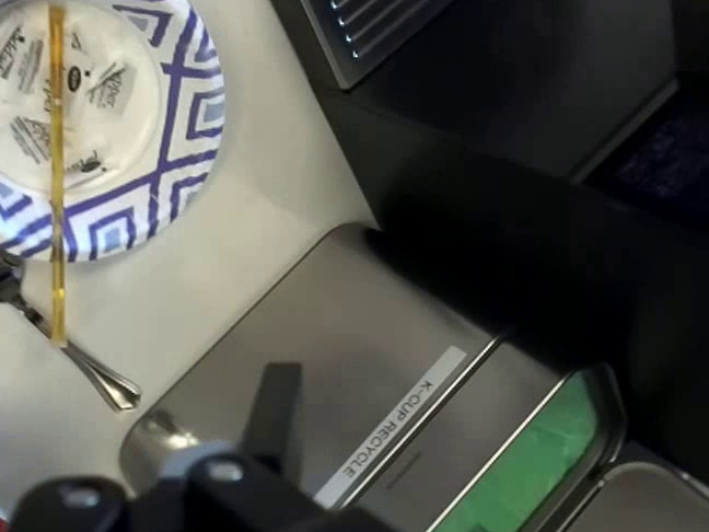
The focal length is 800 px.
Ranking the spot at pixel column 339, row 308 and the spot at pixel column 619, row 101 by depth, the farther comes out as the spot at pixel column 339, row 308.
The spot at pixel column 637, row 8 and the spot at pixel column 212, row 384 differ in depth, and the closer of them is the spot at pixel column 637, row 8.
The distance from the camera to the spot at pixel column 685, row 466 exceeds that to the spot at pixel column 11, row 22 by 85 millimeters.
The spot at pixel column 115, row 460 is at a depth of 523 millimeters.
